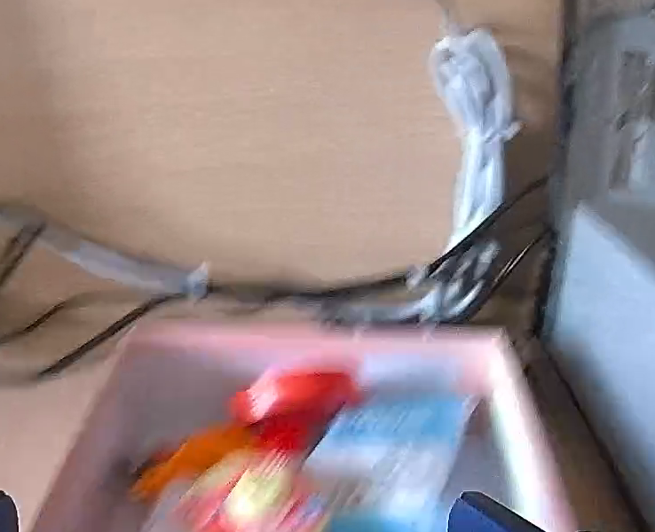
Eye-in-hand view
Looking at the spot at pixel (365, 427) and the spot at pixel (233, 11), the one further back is the spot at pixel (233, 11).
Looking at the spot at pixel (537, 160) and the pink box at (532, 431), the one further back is the spot at pixel (537, 160).
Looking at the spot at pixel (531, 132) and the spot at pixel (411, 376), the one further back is the spot at pixel (531, 132).
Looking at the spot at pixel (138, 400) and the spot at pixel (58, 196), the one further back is the spot at pixel (58, 196).
